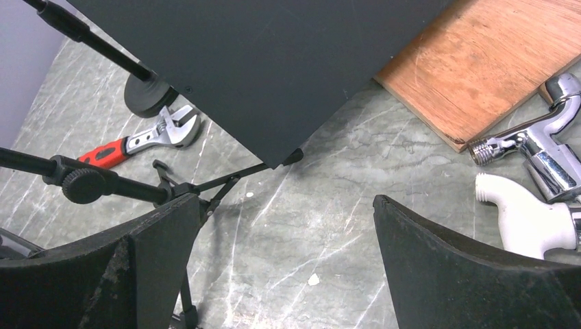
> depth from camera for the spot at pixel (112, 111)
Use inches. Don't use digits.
Eighteen inches
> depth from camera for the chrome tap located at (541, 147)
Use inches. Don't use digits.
Eight inches
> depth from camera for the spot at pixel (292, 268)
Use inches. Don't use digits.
Ten inches
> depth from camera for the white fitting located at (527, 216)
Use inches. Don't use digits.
Seven inches
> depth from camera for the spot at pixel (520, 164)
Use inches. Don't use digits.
Eight inches
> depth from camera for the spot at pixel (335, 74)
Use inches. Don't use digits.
Ten inches
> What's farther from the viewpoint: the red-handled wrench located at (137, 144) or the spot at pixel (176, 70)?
The red-handled wrench located at (137, 144)
